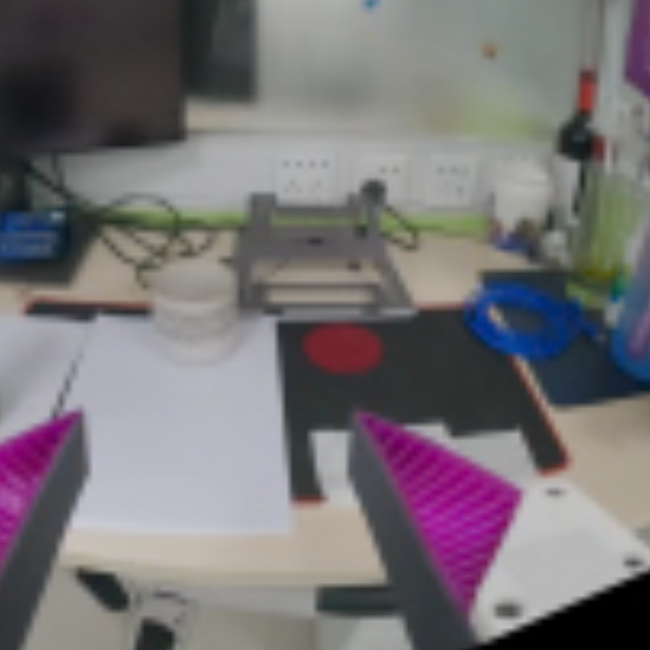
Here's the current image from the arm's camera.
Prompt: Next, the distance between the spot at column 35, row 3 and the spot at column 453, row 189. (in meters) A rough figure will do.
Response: ~0.66 meters

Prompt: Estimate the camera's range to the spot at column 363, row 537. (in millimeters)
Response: ~428 millimeters

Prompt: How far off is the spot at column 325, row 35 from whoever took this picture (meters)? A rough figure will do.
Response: ~0.73 meters

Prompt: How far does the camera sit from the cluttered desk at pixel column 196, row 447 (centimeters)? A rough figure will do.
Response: ~49 centimeters

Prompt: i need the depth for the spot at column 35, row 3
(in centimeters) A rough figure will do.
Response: ~53 centimeters

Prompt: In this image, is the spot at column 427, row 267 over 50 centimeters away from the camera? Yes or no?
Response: yes

